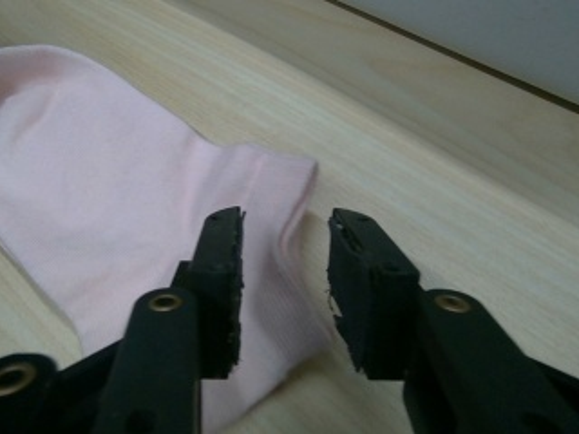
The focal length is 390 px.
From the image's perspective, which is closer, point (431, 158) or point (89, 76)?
point (431, 158)

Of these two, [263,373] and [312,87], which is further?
[312,87]

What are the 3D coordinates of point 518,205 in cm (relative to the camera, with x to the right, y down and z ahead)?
(7.6, -0.4, 13.9)

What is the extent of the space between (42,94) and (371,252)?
166mm

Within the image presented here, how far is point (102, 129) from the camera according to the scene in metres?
0.16

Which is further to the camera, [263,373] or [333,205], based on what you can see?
[333,205]

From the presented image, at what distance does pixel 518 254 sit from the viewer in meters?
0.13

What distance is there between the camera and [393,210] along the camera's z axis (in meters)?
0.14

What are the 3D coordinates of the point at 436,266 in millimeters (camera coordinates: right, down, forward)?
(47, 16, 131)

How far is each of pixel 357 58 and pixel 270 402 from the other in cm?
14.0

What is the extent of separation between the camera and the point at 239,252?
0.08 metres

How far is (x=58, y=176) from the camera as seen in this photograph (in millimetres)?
150

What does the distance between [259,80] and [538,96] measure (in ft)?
0.36

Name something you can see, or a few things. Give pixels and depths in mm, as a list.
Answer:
- sock (105, 208): 137 mm

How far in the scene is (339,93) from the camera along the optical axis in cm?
16.5

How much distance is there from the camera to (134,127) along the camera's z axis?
0.516 ft

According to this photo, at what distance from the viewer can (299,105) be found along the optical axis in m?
0.16

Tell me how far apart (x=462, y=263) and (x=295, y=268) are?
0.06 meters
